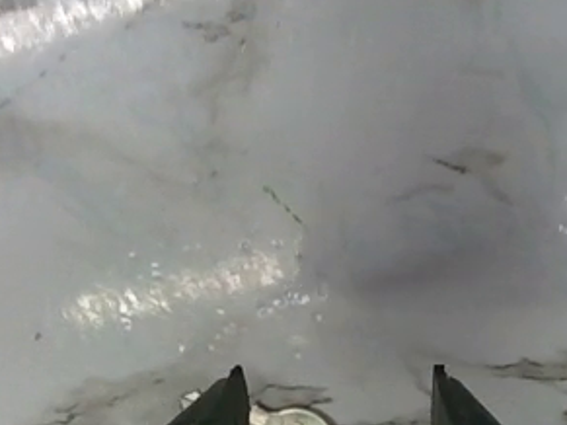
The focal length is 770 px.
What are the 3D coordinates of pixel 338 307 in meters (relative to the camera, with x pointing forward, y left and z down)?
(0.175, -0.013, 0.022)

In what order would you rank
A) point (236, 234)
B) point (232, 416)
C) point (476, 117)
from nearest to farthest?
point (232, 416) → point (476, 117) → point (236, 234)

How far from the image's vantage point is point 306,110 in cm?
16.1

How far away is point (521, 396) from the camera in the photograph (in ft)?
0.560

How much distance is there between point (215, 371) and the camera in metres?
0.189

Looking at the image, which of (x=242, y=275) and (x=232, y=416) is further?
(x=242, y=275)

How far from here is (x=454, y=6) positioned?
147 millimetres

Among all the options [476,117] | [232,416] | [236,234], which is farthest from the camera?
[236,234]

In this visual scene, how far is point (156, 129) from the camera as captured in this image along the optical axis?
0.561 feet

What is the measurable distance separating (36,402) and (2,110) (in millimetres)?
77

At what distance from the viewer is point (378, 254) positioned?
0.550 feet

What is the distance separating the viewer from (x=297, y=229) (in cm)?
17.0

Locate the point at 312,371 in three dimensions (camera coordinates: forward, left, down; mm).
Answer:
(182, -7, 38)

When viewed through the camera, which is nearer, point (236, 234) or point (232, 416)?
point (232, 416)

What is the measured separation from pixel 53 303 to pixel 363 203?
0.082 m

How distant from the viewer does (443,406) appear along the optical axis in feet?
0.392

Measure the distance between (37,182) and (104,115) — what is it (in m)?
0.024

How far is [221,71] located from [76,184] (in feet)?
0.145

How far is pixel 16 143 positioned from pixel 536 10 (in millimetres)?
115

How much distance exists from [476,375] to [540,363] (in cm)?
1.5

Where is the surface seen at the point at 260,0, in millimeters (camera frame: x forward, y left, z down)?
(156, 4, -41)

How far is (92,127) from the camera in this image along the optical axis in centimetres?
17.4
